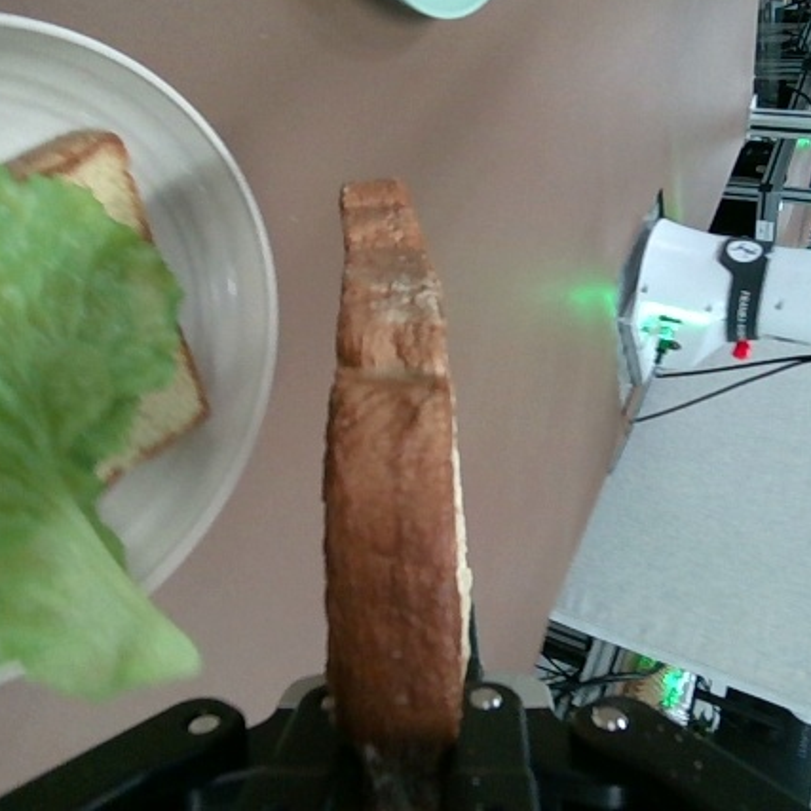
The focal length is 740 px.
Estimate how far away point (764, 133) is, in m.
1.47
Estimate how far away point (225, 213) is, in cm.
28.6
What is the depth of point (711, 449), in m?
1.21
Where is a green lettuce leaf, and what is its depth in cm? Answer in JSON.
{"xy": [19, 312], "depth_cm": 19.6}
